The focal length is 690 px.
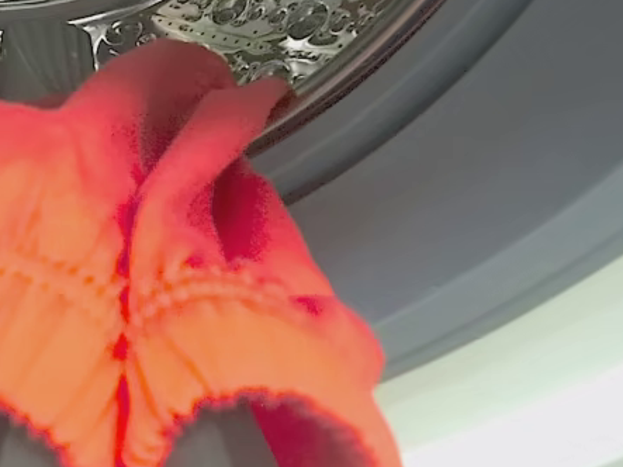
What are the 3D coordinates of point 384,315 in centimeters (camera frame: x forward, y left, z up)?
(19.3, -1.7, -2.1)

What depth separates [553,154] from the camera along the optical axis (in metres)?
0.170

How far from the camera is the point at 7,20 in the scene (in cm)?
42.2

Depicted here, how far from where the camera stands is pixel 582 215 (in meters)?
0.170

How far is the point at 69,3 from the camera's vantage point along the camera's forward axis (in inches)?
17.24

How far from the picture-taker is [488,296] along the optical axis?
0.620 feet

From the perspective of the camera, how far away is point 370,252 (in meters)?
0.191

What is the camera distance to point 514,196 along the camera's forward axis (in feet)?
0.577

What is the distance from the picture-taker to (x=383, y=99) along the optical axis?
217 mm

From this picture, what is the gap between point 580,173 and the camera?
0.165 metres
